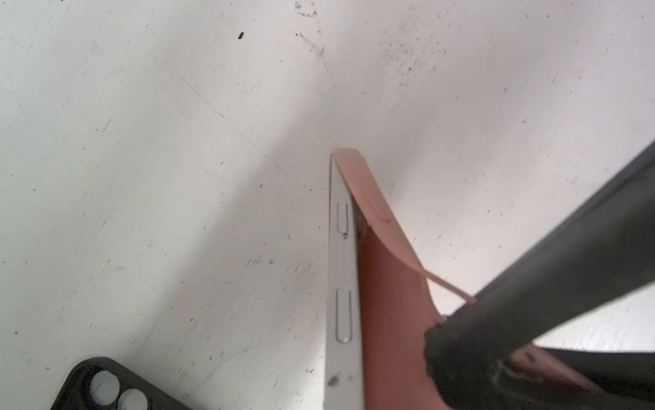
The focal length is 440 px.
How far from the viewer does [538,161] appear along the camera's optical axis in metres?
0.23

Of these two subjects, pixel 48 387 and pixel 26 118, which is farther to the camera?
pixel 26 118

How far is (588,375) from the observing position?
85mm

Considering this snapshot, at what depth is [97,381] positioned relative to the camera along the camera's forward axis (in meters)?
0.23

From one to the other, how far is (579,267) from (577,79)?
0.21m

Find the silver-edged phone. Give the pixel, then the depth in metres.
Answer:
(344, 392), 0.080 metres

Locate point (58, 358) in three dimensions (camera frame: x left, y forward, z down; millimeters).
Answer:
(143, 236, 77)

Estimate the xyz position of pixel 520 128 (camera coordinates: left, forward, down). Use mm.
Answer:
(-105, 235, -38)

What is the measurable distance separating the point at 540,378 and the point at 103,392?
22.1 centimetres

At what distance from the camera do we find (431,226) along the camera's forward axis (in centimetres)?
22.8

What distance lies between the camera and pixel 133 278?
240mm

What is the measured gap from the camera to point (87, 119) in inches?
10.43

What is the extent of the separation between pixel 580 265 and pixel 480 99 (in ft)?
0.62

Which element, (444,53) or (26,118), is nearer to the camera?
(444,53)

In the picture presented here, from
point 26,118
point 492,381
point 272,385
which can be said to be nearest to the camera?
point 492,381

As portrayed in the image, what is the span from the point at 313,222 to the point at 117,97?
5.34 inches

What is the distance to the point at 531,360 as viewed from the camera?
87mm

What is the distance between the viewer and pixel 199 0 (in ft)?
0.90
